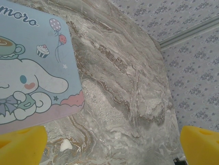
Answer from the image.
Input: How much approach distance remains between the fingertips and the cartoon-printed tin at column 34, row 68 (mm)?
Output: 61 mm.
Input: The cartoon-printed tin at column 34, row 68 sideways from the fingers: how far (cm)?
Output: Left: 8.1 cm.
